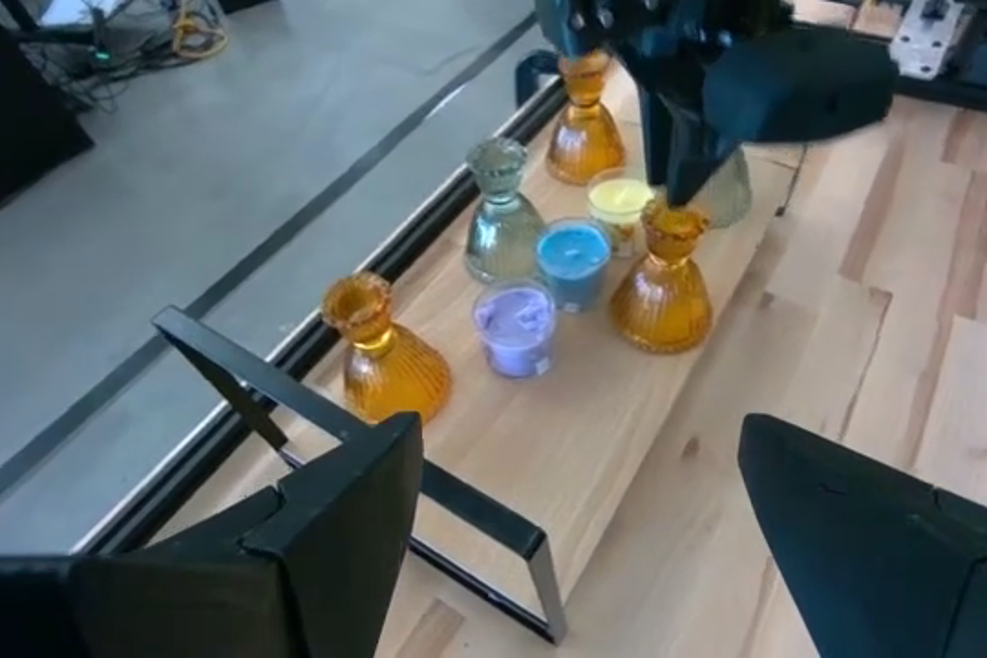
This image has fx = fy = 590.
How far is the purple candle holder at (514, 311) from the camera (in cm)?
36.8
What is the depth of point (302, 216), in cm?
187.5
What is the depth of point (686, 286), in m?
0.36
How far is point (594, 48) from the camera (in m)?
0.25
